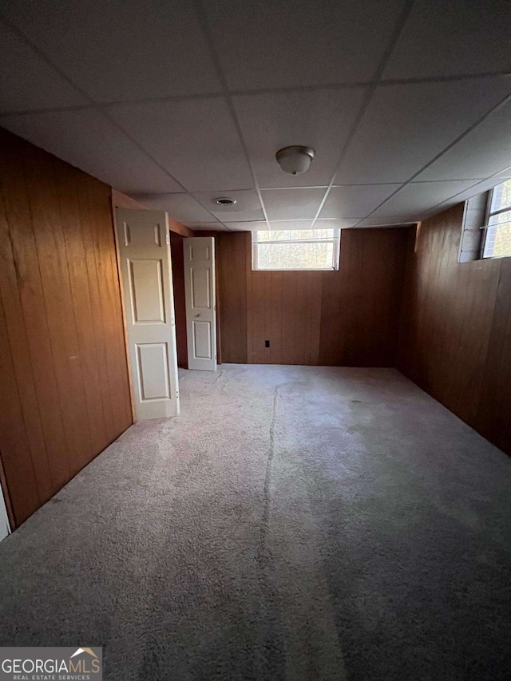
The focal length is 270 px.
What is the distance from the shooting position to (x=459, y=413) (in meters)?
2.82

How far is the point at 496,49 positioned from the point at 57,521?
3058 millimetres

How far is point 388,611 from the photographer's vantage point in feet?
3.80

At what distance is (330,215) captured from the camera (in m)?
3.36

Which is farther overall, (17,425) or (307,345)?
(307,345)

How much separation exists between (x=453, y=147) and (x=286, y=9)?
1.41m

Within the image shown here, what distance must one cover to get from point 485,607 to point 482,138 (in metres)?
2.41

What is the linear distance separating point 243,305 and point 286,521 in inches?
139

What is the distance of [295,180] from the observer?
7.16ft

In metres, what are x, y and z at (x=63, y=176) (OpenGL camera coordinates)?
(-1.32, 1.13, -1.82)

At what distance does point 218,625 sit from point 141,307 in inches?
92.4

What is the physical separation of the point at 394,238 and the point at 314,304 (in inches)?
61.8

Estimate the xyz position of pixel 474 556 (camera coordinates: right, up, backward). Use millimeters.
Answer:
(1147, -1132, -1391)

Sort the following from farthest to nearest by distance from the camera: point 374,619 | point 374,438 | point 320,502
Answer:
point 374,438
point 320,502
point 374,619

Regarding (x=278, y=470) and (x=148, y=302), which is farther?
(x=148, y=302)

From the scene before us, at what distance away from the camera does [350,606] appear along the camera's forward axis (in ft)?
3.87

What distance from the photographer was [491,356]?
243 cm

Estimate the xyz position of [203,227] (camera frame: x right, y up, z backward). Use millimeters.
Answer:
(-803, 1742, -4082)

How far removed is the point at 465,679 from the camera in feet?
3.16

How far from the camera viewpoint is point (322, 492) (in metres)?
1.83

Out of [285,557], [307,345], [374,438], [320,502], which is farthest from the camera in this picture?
[307,345]

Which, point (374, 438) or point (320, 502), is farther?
point (374, 438)

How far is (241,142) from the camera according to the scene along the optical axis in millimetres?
1594
